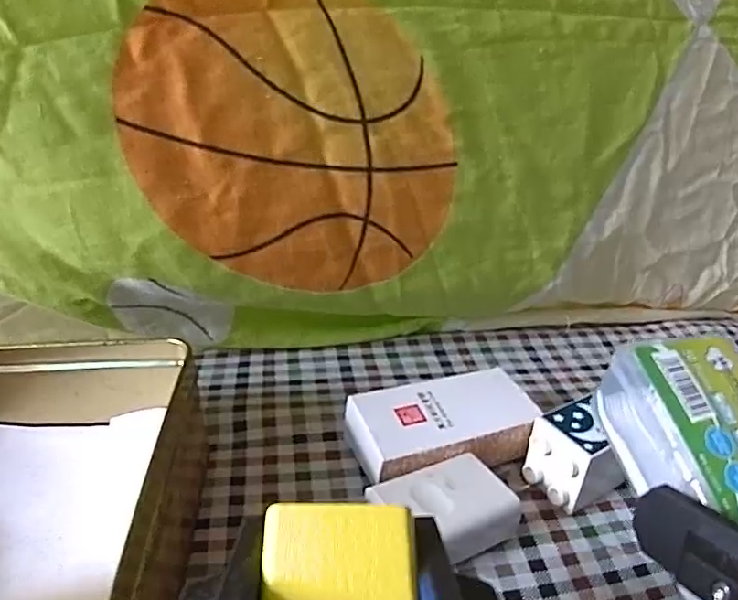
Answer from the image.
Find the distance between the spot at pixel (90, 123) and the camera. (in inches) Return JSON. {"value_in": 8.2}
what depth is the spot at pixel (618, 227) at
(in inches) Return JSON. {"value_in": 12.0}
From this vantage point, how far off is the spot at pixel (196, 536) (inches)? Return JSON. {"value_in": 7.5}
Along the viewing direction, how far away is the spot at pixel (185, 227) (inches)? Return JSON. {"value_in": 9.3}
